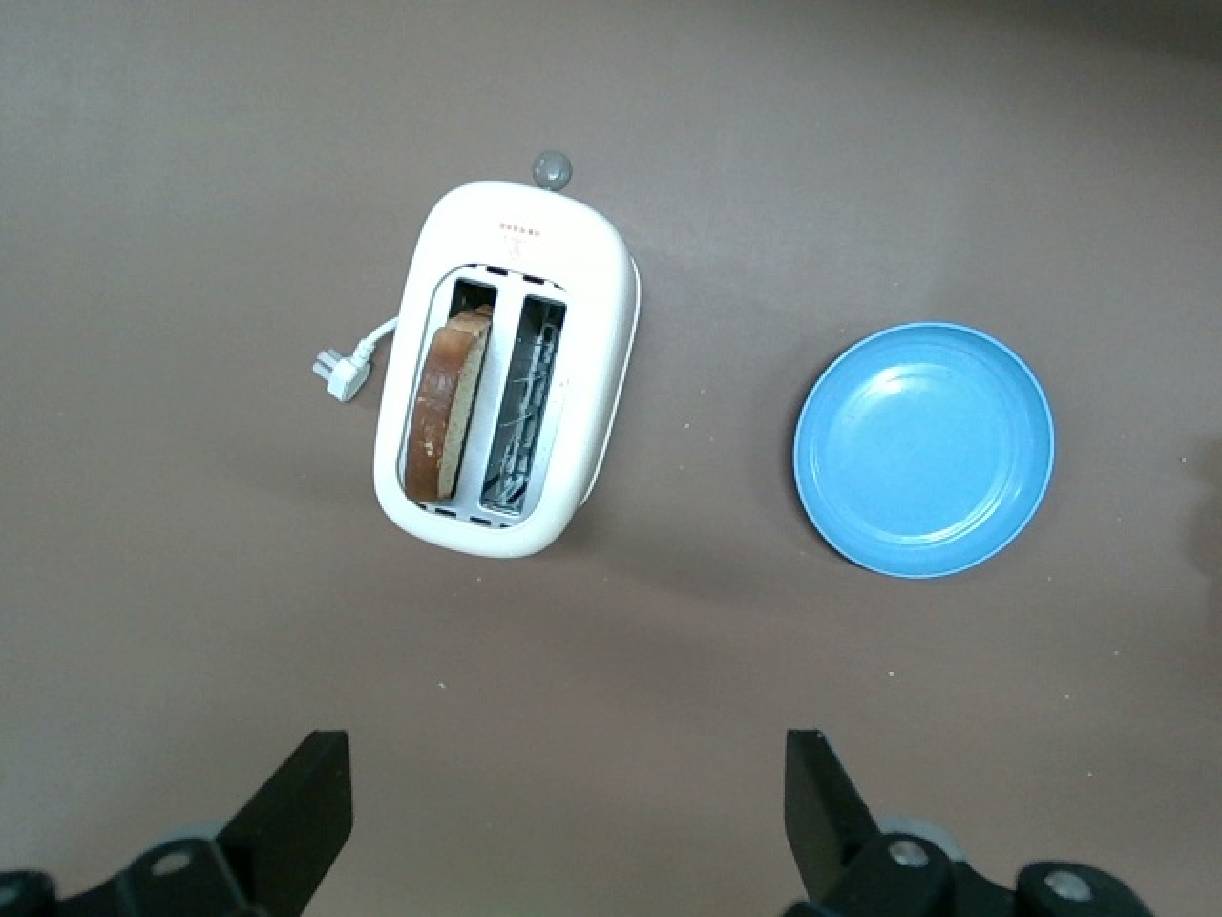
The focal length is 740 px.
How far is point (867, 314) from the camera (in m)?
0.575
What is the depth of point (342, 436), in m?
0.608
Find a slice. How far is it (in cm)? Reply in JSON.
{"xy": [443, 405], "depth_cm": 37.8}
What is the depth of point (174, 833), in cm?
67.0
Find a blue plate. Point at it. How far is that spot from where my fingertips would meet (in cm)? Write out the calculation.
Where the fingertips would meet: pixel (570, 746), depth ≈ 16.4 cm
Blue plate: pixel (923, 444), depth ≈ 57.8 cm
Ahead = object depth − fingertip depth = 57.8 − 16.4 = 41.4 cm
Right of the fingertips ≈ 25.0 cm
Down from the fingertips ≈ -8.0 cm
Total distance = √(ahead² + right² + down²) = √(41.4² + 25.0² + (-8.0)²) = 49.0 cm
